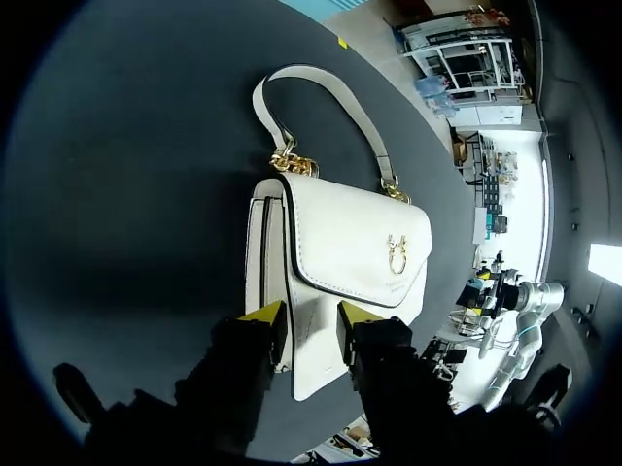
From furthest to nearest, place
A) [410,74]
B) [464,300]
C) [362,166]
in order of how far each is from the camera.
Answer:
[464,300]
[410,74]
[362,166]

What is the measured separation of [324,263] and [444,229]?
515 millimetres

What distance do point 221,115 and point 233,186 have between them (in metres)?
0.052

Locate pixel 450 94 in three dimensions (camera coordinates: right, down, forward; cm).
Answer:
(238.5, -232.9, 230.9)

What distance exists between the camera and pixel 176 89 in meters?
0.089

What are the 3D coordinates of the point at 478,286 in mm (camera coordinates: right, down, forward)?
(3767, 1255, 3346)

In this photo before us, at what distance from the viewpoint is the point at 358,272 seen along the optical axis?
117 mm

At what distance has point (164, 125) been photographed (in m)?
0.090

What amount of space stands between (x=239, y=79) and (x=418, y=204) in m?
0.323

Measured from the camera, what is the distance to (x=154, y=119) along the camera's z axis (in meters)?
0.085

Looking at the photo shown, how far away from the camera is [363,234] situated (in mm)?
123

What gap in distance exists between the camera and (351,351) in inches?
2.98

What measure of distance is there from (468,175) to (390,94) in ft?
17.942

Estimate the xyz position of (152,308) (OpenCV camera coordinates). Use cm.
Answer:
(-10.1, 4.9, 9.5)

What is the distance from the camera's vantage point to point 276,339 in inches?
3.12

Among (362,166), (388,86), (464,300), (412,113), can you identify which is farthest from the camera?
(464,300)

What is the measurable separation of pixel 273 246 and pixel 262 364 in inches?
2.38

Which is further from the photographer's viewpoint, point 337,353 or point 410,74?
point 410,74

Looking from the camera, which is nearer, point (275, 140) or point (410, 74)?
point (275, 140)

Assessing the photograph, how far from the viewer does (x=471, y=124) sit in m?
3.189

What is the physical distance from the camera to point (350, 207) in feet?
0.385

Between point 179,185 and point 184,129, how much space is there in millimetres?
37
